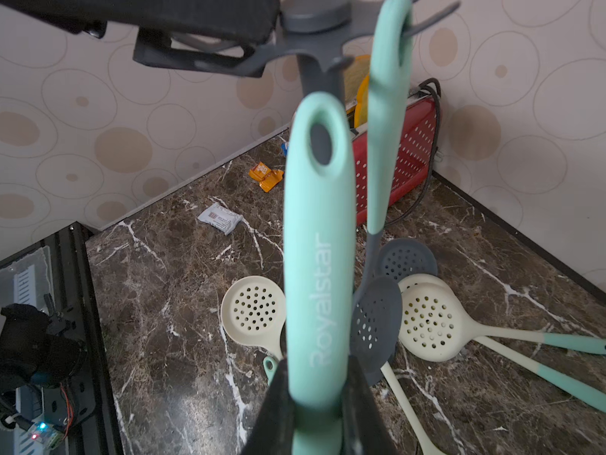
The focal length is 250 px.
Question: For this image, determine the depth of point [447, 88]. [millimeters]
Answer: It's about 475 mm away.

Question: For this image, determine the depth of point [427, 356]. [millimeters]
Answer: It's about 351 mm away.

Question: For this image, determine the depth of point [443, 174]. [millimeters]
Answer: It's about 580 mm away.

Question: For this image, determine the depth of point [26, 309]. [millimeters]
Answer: It's about 382 mm away.

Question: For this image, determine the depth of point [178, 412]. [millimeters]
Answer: It's about 391 mm away.

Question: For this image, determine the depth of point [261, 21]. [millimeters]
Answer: It's about 85 mm away.

